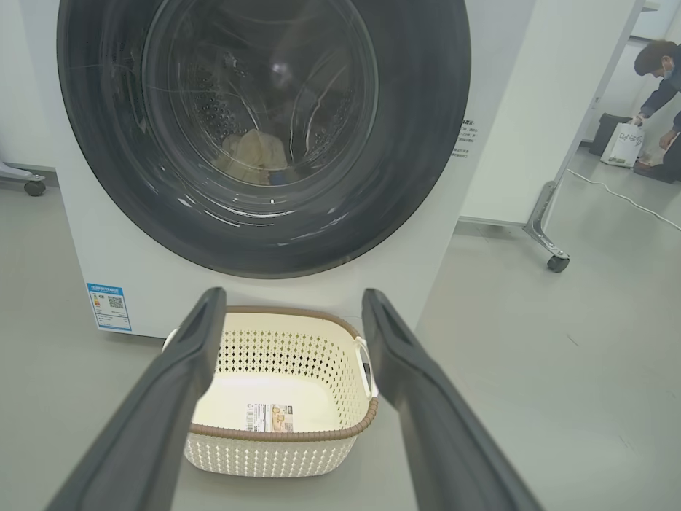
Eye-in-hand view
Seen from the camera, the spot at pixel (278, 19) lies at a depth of 39.0 centimetres.
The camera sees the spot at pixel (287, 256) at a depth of 47.9 centimetres.
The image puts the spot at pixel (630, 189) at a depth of 225.5 centimetres.
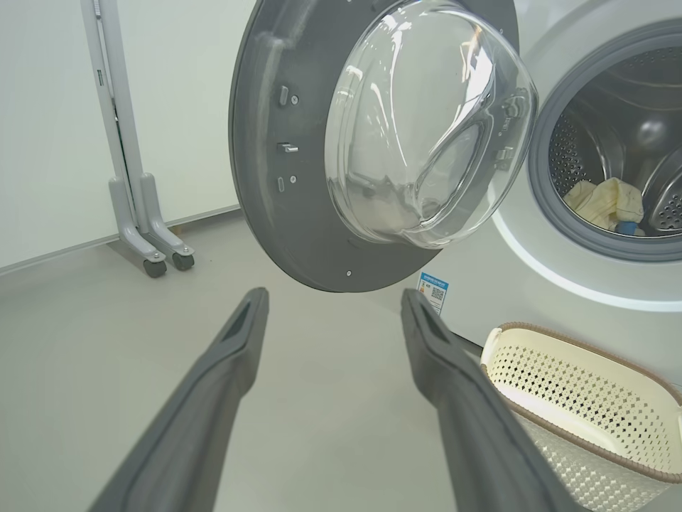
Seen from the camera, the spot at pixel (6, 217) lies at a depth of 76.4 centimetres.
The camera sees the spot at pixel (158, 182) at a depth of 97.9 centimetres.
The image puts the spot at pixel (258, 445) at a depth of 53.2 centimetres.
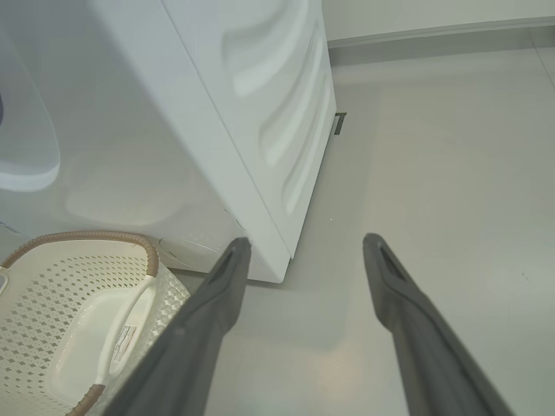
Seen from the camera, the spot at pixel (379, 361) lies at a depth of 31.9 centimetres.
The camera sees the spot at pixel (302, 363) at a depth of 34.5 centimetres.
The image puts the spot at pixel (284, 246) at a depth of 38.4 centimetres.
